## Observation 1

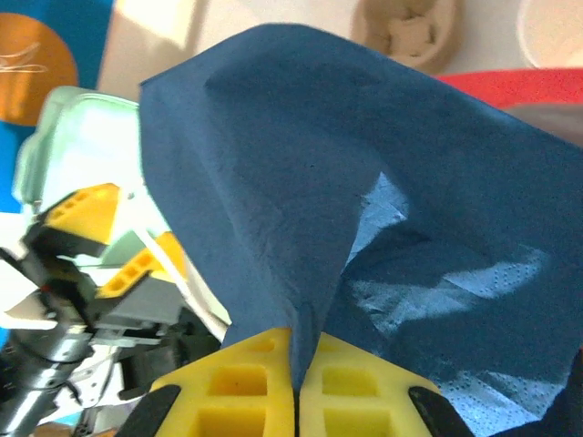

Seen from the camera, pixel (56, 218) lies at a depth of 30.2 centimetres.
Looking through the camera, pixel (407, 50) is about 38.2 centimetres away.
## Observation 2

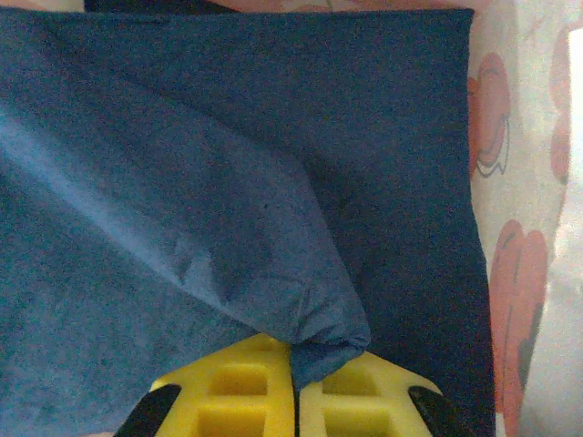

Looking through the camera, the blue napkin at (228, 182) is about 9.2 centimetres away.
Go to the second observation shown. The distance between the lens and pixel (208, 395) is 6.2 centimetres.
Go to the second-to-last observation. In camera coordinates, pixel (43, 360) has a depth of 26.6 centimetres.
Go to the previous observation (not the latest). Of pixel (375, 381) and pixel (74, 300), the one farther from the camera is pixel (74, 300).
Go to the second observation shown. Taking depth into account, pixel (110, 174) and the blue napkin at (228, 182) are 2.9 centimetres apart.
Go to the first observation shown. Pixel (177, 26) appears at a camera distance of 70.7 centimetres.
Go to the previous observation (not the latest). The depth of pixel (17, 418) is 26.9 centimetres.
